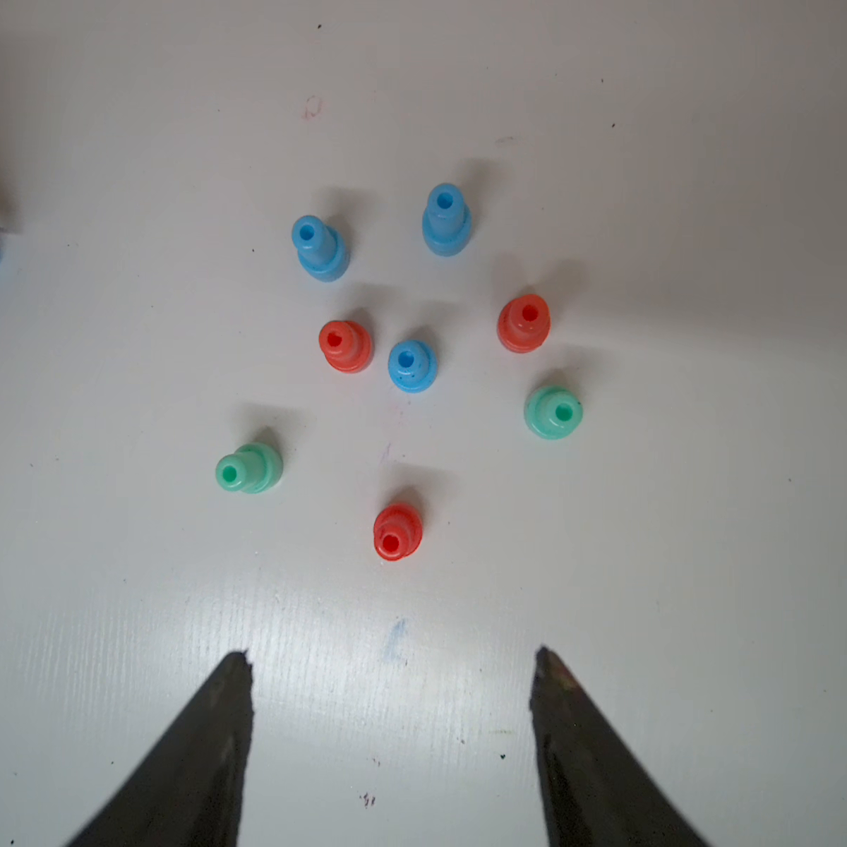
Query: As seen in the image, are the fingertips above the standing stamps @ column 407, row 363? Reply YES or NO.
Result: NO.
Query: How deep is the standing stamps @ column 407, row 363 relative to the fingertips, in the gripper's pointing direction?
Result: Close to 0.16 meters.
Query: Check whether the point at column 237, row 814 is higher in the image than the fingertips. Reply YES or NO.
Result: NO.
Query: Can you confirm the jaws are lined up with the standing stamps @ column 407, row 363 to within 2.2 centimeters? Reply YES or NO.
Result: YES
